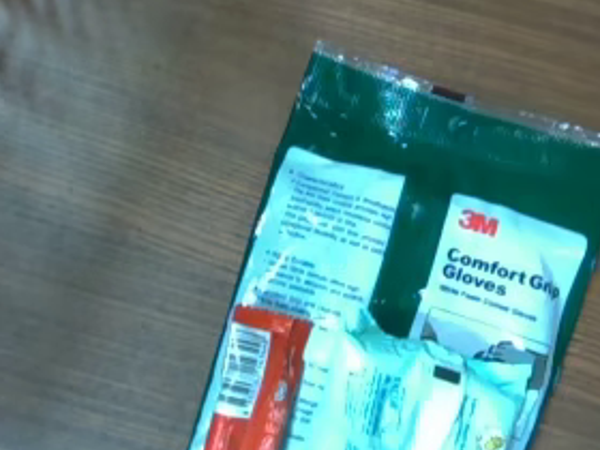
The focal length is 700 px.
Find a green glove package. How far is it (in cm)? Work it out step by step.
Position in the image: (436, 213)
Opposite edges: (239, 284), (554, 383)
Size in the image = √((554 − 239)² + (383 − 284)²) = 330 px
Physical size ≈ 13.6 cm
Distance from the camera = focal length × physical size ÷ size in the image = 700 × 13.6 ÷ 330 = 28.8 cm
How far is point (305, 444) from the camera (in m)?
0.253
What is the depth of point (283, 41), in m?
0.312
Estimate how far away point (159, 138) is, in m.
0.302
